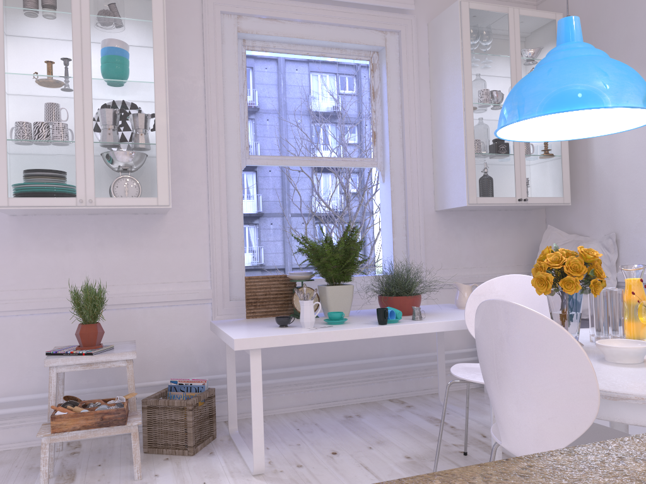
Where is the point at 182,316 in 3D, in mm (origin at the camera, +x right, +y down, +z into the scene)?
(-828, 441, 3301)

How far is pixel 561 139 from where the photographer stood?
2354 millimetres

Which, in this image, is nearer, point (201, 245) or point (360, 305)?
point (201, 245)

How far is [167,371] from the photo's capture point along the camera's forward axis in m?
3.26

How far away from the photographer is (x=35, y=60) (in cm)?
272

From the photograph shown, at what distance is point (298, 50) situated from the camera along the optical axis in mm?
3724

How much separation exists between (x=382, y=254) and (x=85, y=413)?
87.8 inches

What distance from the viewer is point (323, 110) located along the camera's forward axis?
3.79 meters

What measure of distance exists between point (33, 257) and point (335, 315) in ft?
5.55

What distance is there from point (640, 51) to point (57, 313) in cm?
373

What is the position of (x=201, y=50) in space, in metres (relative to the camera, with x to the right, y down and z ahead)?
(-0.73, -1.16, 3.38)

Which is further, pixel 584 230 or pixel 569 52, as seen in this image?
pixel 584 230

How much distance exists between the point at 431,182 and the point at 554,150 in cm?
83

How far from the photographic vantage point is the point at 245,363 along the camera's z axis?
3414 millimetres

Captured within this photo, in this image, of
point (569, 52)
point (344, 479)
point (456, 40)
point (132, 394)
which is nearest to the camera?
point (569, 52)

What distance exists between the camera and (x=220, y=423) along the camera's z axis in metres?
3.26

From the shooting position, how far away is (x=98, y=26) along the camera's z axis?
9.26ft

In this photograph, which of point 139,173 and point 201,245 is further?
point 201,245

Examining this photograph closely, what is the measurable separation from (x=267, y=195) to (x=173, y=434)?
14.5 ft

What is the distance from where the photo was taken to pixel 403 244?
3834 mm

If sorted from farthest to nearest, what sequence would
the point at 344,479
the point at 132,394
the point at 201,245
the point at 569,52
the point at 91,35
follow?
the point at 201,245, the point at 91,35, the point at 132,394, the point at 344,479, the point at 569,52

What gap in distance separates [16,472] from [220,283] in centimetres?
139

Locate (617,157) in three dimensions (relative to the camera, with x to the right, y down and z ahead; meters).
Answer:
(1.88, -0.54, 3.57)
